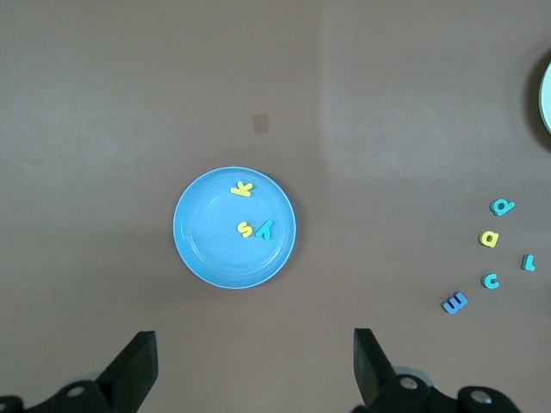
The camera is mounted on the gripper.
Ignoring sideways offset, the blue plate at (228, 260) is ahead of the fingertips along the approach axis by 39.3 centimetres.
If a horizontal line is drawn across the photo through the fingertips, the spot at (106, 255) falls above it.
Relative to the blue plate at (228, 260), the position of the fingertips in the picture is lower.
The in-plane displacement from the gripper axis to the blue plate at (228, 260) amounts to 7.4 centimetres to the left and 5.6 centimetres down.
